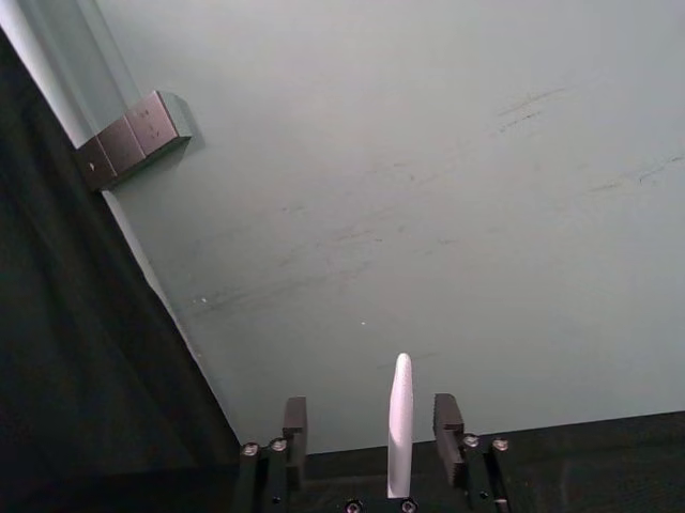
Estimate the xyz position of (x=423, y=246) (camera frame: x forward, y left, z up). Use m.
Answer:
(0.693, -0.133, 0.018)

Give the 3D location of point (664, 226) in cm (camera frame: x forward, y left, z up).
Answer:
(56.9, -43.9, 4.3)

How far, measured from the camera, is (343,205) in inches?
28.37

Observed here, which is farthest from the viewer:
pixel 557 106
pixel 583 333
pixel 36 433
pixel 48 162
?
pixel 48 162

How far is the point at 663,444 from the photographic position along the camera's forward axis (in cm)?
32.3

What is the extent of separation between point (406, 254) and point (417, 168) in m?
0.144

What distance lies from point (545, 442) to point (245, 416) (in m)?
0.723

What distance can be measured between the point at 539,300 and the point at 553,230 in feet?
0.373

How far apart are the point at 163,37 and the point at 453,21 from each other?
500 mm

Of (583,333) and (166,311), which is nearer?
(583,333)

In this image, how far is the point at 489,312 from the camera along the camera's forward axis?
0.686 meters

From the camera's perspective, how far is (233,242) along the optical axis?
0.820 m

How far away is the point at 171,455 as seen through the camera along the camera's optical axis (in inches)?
35.08

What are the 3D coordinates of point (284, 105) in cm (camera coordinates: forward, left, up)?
(70.2, 9.6, 25.4)

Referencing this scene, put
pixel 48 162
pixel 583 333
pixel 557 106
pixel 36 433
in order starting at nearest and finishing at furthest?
1. pixel 557 106
2. pixel 583 333
3. pixel 36 433
4. pixel 48 162

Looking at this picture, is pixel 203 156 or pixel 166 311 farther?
pixel 166 311

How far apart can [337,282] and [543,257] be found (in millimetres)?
342

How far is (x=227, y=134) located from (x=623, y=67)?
608 mm

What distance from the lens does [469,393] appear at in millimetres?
743

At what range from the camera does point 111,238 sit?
2.833 ft

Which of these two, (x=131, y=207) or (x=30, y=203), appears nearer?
(x=30, y=203)

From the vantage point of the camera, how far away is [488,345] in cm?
70.4

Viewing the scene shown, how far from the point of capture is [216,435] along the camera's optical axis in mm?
915
